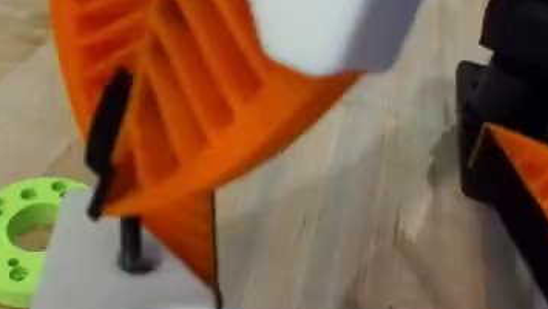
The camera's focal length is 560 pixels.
### Depth to the surface at x=519, y=230, please. Tell me briefly.
Close to 203 mm.

### In this picture, how far from the camera is the surface at x=394, y=136? Answer in a sentence.
The surface at x=394, y=136 sits about 481 mm away.

### For this image, determine the depth of the surface at x=102, y=240. Tell me briefly.
Looks like 162 mm.

### The surface at x=216, y=82 is how far from the camera? Answer in a sentence.
Its depth is about 120 mm.

### i need the depth for the surface at x=184, y=142
Tell me briefly.
Depth: 124 mm.

### Tell me whether the surface at x=128, y=71 is closer to the camera than the surface at x=300, y=249.
yes

